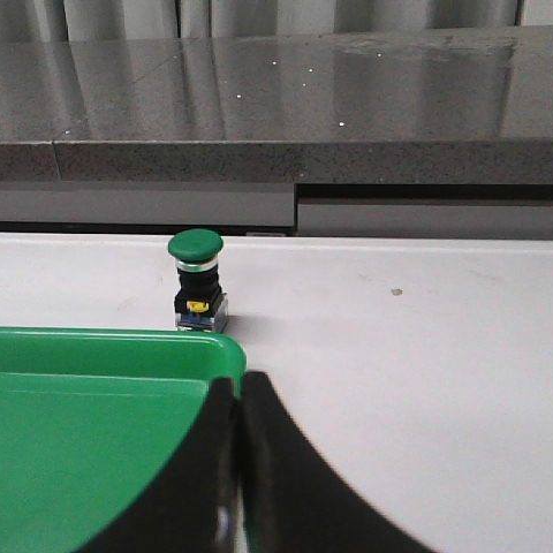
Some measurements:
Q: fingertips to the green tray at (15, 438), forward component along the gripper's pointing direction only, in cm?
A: 18.4 cm
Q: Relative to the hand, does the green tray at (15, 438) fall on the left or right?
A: left
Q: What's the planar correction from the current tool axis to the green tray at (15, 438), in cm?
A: left: 13.4 cm and down: 14.7 cm
